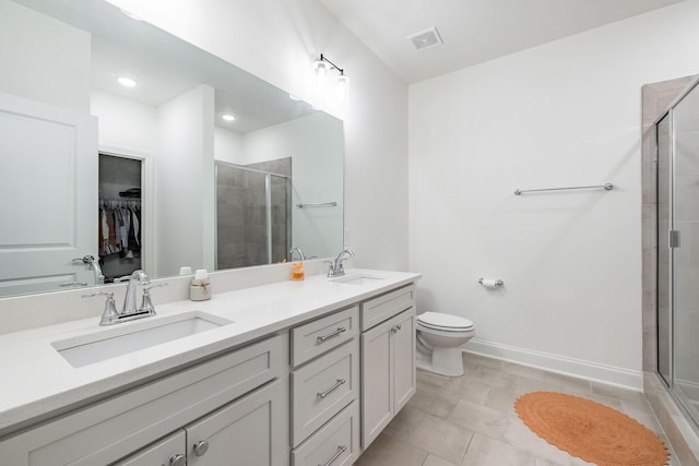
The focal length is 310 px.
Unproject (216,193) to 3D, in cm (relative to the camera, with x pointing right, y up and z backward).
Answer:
(-62, 18, -143)

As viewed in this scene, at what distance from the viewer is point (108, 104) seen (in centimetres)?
107

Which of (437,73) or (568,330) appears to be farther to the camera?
(437,73)

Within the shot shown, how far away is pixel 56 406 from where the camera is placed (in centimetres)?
53

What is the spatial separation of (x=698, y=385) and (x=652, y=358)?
1.84ft

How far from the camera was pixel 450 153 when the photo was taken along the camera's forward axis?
285 cm

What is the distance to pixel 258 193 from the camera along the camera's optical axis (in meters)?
1.64

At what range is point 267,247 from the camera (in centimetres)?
167

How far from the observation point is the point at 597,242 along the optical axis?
2246mm

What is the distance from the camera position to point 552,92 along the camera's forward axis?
2.41m

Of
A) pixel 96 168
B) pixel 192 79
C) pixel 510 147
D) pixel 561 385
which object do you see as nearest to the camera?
pixel 96 168

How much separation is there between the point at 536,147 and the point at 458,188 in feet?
2.22

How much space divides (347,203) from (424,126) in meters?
1.34

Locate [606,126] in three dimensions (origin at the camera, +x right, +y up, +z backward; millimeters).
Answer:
(1852, 771, -2205)

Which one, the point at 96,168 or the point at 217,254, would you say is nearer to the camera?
the point at 96,168

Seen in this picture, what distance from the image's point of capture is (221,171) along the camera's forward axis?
145cm

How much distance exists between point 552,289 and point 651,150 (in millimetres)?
1154

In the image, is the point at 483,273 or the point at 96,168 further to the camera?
the point at 483,273

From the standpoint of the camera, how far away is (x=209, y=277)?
1363mm

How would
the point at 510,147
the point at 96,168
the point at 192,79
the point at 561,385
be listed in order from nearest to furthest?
the point at 96,168 < the point at 192,79 < the point at 561,385 < the point at 510,147

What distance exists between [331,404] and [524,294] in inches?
79.2

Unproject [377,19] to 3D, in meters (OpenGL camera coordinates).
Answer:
(0.19, 1.49, -2.14)

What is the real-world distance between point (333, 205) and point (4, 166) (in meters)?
1.51
